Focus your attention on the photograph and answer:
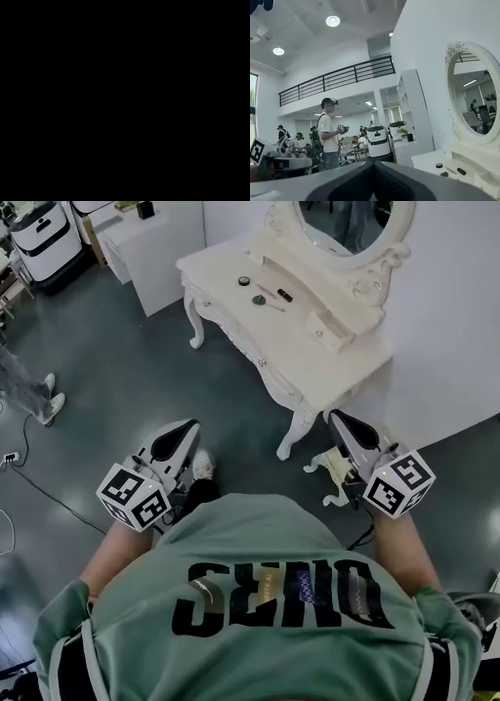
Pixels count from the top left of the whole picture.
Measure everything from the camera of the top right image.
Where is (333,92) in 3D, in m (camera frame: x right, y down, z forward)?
(-1.681, -0.331, 4.245)

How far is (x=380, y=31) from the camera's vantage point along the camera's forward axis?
14.671 feet

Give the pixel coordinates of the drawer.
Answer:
[493, 183]

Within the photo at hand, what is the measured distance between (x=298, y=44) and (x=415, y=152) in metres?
6.87

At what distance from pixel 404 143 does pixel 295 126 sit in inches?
249.99

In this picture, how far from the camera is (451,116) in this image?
846 millimetres

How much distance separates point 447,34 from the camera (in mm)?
677

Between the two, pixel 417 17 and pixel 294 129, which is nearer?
pixel 417 17

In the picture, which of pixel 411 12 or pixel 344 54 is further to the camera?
pixel 344 54

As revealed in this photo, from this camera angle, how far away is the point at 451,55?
671 millimetres

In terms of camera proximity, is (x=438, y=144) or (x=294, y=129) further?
(x=294, y=129)

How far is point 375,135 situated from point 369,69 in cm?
258.0

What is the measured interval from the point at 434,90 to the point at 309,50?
19.907ft

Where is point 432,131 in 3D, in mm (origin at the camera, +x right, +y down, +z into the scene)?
(866, 461, 1464)

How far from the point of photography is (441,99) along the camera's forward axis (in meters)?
1.02

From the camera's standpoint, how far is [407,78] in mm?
1688

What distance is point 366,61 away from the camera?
4.42m

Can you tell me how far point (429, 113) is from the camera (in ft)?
4.85
